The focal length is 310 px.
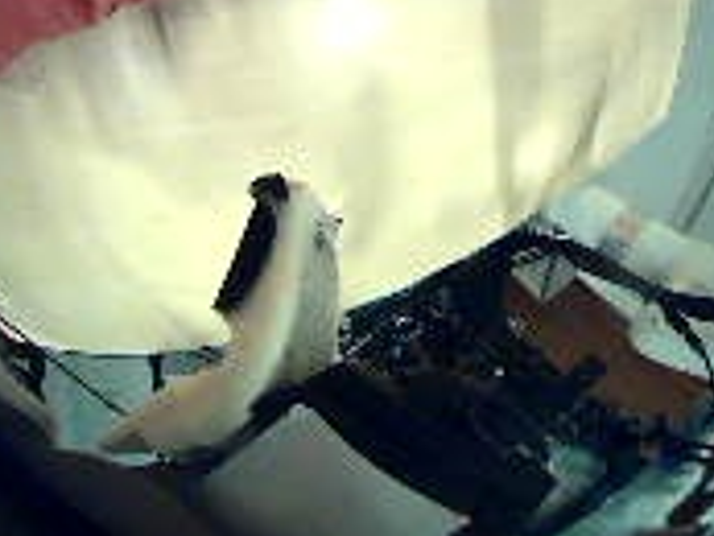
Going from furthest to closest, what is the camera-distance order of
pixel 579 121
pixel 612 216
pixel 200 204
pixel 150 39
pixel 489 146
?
1. pixel 612 216
2. pixel 579 121
3. pixel 489 146
4. pixel 200 204
5. pixel 150 39

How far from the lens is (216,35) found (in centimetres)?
13.0

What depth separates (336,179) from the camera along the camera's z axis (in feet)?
0.762

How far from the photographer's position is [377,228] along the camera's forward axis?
291 mm

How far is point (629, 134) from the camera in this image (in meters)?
0.394

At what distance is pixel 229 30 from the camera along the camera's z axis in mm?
130

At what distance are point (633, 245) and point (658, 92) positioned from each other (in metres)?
0.314

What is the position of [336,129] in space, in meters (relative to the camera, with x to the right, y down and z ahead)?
(-0.015, -0.088, 0.199)

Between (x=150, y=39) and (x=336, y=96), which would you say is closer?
(x=150, y=39)

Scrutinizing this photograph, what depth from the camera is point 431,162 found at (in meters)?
0.252

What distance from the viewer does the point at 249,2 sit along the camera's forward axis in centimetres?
12.0

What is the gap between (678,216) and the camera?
930mm

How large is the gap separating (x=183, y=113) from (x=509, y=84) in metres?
0.252

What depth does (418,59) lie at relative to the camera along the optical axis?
17.4 centimetres

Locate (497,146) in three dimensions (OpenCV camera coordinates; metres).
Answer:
(0.132, -0.103, 0.268)

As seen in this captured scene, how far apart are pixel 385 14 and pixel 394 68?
0.038m

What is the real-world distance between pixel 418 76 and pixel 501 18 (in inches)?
3.33

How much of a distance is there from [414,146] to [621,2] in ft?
1.011

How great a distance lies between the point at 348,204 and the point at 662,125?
4.086 feet

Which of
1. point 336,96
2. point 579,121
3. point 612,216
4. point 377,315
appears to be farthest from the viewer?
point 377,315

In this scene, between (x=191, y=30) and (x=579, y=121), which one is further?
(x=579, y=121)

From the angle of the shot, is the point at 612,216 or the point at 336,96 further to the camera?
the point at 612,216

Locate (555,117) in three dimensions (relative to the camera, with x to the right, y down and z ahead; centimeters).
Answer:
(21.3, -13.6, 27.3)
